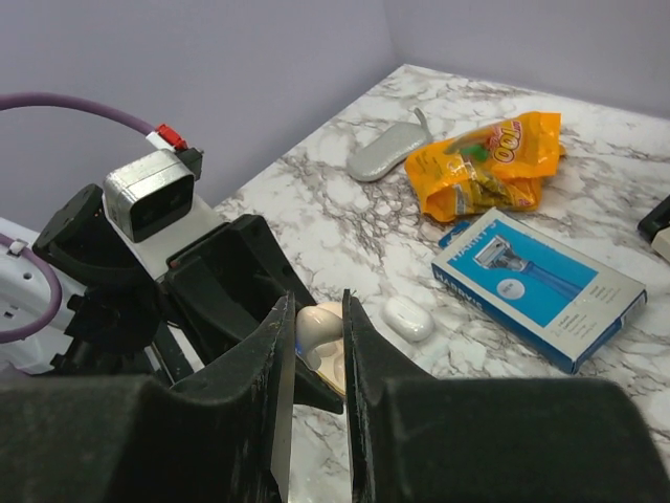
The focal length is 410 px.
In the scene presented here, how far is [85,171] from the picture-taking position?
2.141ft

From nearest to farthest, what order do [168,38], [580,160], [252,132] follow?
[580,160] → [168,38] → [252,132]

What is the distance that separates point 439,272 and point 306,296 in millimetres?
284

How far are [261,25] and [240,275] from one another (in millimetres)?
619

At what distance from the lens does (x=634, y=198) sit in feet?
1.659

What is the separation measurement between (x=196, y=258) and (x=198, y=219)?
0.099ft

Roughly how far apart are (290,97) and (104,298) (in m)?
0.612

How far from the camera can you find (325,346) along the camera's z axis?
24.2 cm

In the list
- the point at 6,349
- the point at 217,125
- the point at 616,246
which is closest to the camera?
the point at 6,349

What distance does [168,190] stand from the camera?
0.218 m

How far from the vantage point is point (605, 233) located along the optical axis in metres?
0.488

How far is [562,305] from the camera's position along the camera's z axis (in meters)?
0.419

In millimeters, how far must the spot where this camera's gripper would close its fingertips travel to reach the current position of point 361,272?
423

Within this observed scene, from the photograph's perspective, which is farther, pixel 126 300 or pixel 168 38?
pixel 168 38

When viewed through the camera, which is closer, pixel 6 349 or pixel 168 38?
pixel 6 349

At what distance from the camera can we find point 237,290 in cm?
26.4

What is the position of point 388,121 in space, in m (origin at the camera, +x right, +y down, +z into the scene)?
(0.098, -0.253, 0.784)

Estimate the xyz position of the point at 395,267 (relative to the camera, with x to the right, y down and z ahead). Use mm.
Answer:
(78, 19, 557)

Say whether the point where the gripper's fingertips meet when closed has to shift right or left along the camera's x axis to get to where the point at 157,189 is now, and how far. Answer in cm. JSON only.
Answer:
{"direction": "left", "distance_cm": 8.7}

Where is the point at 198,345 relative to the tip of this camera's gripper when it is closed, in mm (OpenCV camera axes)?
(-81, 38, 108)

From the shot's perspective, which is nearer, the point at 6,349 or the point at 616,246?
the point at 6,349

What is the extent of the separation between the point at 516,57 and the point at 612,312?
502 mm

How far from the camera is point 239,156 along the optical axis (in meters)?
0.805

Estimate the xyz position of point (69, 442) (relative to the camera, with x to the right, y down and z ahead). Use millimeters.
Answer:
(-21, 15, 32)

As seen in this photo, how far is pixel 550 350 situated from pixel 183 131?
0.653m

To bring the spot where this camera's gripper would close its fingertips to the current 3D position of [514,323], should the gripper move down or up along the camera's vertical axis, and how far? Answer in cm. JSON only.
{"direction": "down", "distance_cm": 5.3}

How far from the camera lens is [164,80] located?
0.665m
